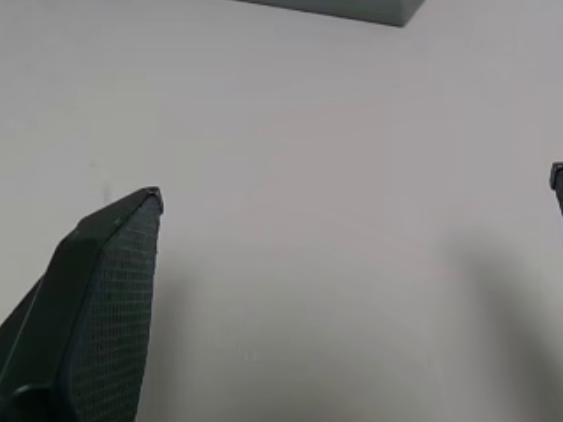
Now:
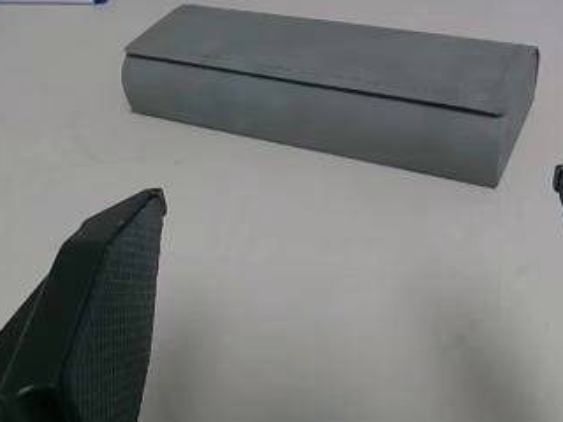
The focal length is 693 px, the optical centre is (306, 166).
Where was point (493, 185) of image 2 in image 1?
[401, 24]
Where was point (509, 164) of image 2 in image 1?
[419, 11]
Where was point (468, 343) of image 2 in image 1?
[359, 133]
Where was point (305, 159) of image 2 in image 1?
[241, 9]
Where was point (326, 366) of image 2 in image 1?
[235, 148]
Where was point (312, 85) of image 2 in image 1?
out of view
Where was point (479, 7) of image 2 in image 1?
out of view
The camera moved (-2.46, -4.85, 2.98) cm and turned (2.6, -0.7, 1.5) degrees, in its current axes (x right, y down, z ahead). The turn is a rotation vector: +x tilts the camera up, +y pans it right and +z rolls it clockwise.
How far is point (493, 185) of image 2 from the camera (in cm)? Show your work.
Same point in image 1: (401, 24)
Lens distortion: small
Corrected for the turn = (401, 24) rotated by (-2.6, 0.7, -1.5) degrees = (405, 54)
Parallax in y = 54 − 185 = -131 px
Pixels from centre = 54 − 166 = -112 px
Depth = (focal length × move down − pixels from centre × move ahead) / parallax = (693 × (-4.85) − (-112) × 2.98) / (-131) = (-3361.05 − (-333.76)) / (-131) = -3027.29 / (-131) = 23.1 cm
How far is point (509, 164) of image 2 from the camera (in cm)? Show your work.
Same point in image 1: (419, 11)
Lens distortion: small
Corrected for the turn = (419, 11) rotated by (-2.6, 0.7, -1.5) degrees = (423, 40)
Parallax in y = 40 − 164 = -124 px
Pixels from centre = 40 − 166 = -126 px
Depth = (focal length × move down − pixels from centre × move ahead) / parallax = (693 × (-4.85) − (-126) × 2.98) / (-124) = (-3361.05 − (-375.48)) / (-124) = -2985.57 / (-124) = 24.1 cm
